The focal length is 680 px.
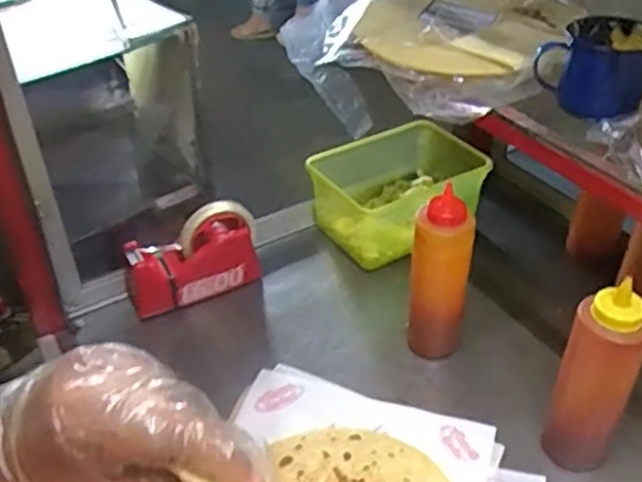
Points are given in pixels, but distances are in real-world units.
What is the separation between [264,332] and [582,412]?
35.4 centimetres

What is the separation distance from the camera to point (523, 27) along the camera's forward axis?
74.3 cm

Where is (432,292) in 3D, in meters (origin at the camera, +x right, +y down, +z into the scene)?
(0.116, 0.053, 0.711)

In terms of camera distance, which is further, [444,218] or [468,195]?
[468,195]

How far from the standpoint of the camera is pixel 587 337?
0.58 m

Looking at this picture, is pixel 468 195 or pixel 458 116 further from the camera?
pixel 468 195

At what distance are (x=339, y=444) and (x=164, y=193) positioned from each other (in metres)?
1.91

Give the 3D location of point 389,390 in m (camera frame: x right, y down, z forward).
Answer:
(0.074, 0.161, 0.740)

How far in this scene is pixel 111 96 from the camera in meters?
2.09

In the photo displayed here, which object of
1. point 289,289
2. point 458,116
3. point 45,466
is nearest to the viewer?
point 45,466

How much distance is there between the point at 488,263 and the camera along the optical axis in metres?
0.87

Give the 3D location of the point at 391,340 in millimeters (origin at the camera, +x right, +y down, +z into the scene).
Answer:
(82, 116, 795)

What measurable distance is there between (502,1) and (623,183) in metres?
0.32

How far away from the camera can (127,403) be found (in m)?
0.28

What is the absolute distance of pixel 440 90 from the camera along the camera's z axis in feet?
2.09

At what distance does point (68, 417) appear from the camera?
0.891ft

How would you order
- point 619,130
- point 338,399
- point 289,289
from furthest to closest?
point 289,289, point 338,399, point 619,130

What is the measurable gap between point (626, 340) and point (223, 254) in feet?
1.52

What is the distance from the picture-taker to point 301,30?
740mm

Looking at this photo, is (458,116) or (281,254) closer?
(458,116)

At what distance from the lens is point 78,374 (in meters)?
0.29

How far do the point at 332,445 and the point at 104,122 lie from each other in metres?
1.63

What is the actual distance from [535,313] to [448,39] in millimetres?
355
